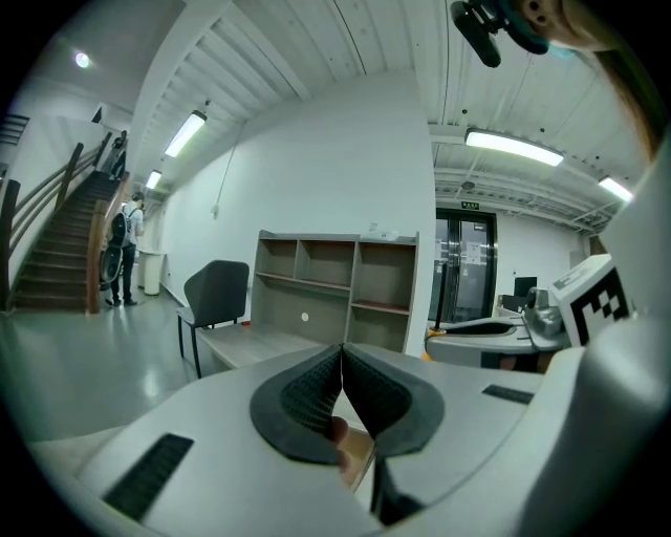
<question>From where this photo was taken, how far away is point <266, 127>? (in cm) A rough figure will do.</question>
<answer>It's about 122 cm away.</answer>
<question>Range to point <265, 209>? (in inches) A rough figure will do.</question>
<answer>I'd estimate 43 in.</answer>
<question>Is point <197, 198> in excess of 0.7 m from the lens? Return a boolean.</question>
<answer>true</answer>
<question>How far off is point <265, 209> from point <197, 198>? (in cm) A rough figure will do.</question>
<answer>My estimate is 158 cm.</answer>
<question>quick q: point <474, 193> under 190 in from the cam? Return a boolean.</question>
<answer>true</answer>
